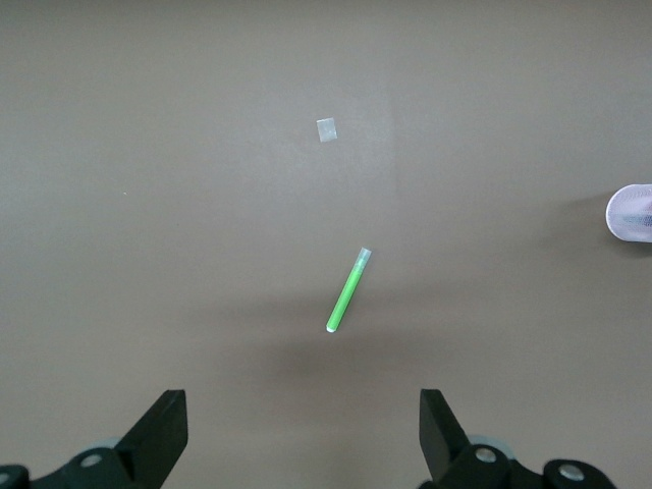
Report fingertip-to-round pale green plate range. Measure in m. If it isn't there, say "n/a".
n/a
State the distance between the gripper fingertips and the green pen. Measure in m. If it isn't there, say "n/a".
Roughly 0.409 metres
